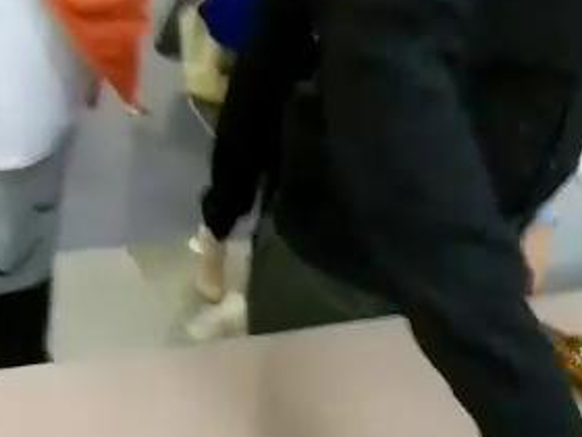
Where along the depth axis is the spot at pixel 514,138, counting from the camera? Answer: 26.9 inches from the camera.
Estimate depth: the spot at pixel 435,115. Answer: I'd say 18.8 inches.
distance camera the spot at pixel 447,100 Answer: 19.2 inches.
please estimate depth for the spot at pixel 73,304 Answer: 70.4 inches.
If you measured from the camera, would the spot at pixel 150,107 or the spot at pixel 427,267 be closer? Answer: the spot at pixel 427,267
